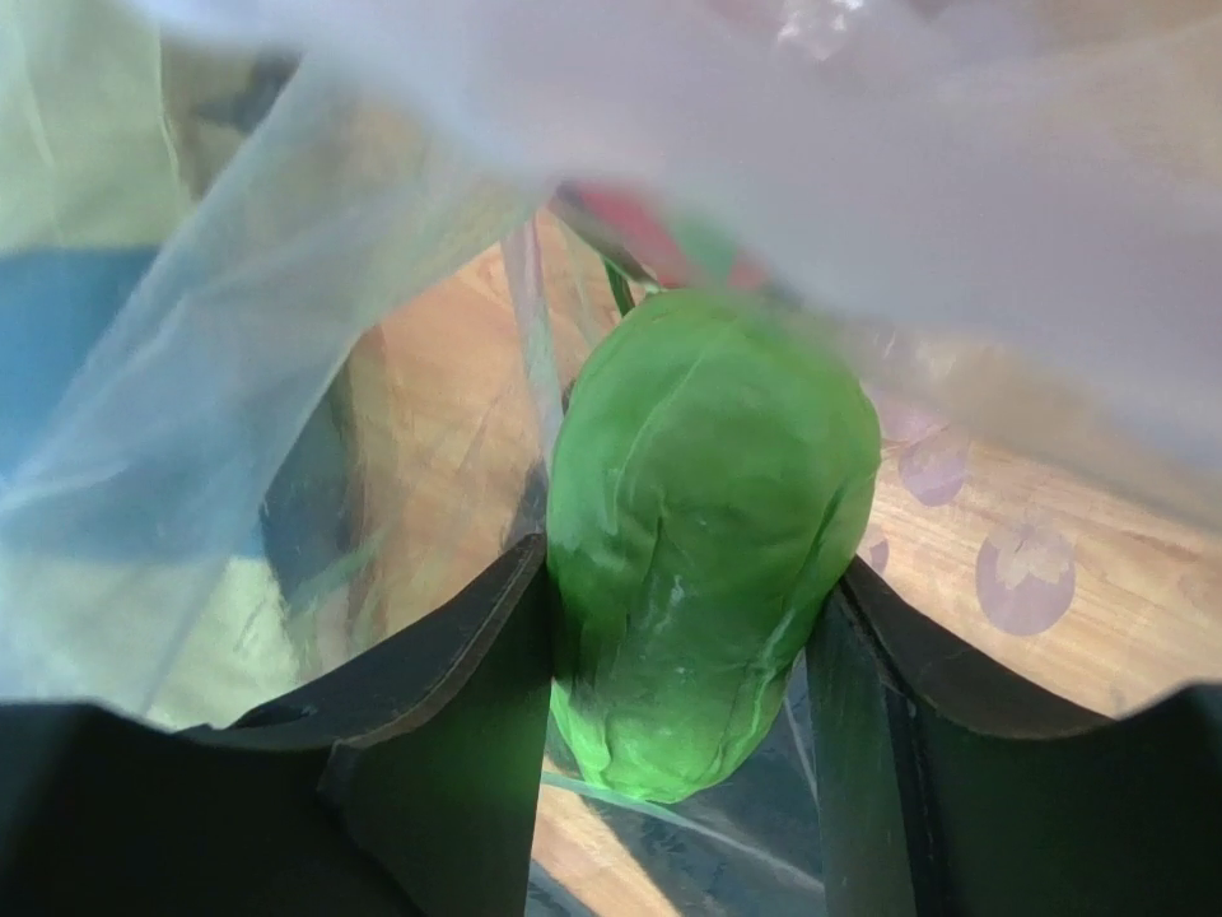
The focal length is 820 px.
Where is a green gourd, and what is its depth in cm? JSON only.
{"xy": [717, 447], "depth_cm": 10.9}
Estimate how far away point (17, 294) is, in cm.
35.5
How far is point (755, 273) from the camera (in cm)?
23.9
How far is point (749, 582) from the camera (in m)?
0.12
